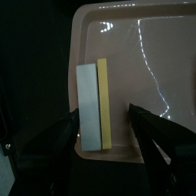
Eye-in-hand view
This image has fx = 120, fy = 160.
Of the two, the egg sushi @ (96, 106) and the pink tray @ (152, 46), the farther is the pink tray.
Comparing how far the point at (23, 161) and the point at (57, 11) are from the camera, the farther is the point at (57, 11).
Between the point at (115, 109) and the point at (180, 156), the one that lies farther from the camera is the point at (115, 109).
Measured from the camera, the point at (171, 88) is 16 cm away.
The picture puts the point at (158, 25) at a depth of 16 cm.
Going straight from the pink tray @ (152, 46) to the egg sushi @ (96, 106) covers 10 cm.
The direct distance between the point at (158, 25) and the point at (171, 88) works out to 7 cm.
